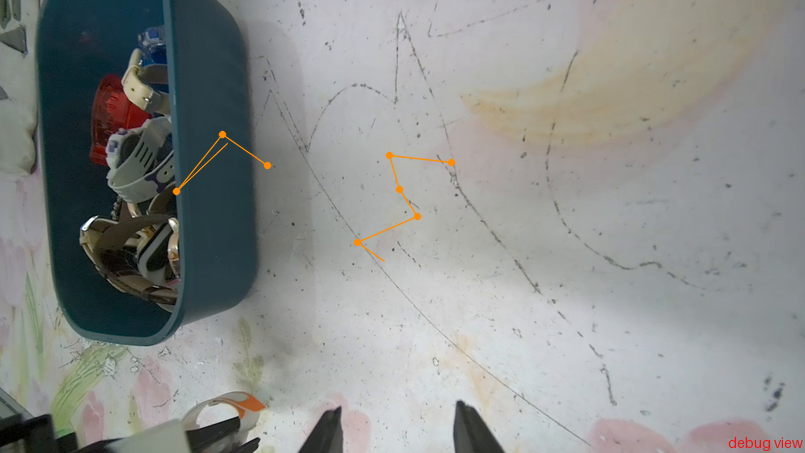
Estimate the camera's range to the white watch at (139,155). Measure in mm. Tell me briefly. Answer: Roughly 211 mm.
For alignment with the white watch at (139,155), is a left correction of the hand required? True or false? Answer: True
